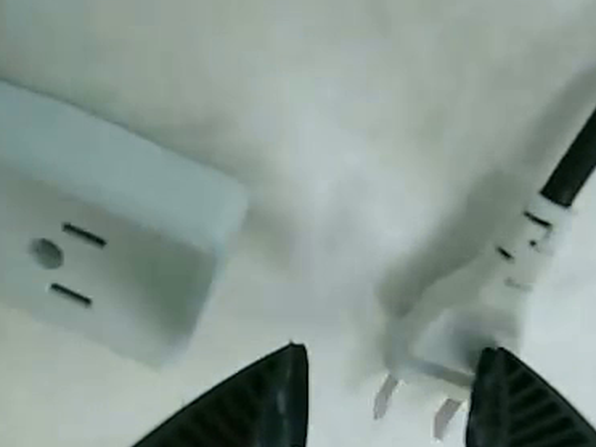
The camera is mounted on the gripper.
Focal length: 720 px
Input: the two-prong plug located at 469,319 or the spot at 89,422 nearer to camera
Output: The two-prong plug located at 469,319
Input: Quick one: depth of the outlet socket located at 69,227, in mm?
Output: 106mm
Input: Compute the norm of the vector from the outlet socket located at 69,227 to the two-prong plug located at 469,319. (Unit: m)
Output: 0.068m
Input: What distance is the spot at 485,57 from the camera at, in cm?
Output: 10.7cm
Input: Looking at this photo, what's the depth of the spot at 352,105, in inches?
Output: 4.5in
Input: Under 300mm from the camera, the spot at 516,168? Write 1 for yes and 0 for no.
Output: 1
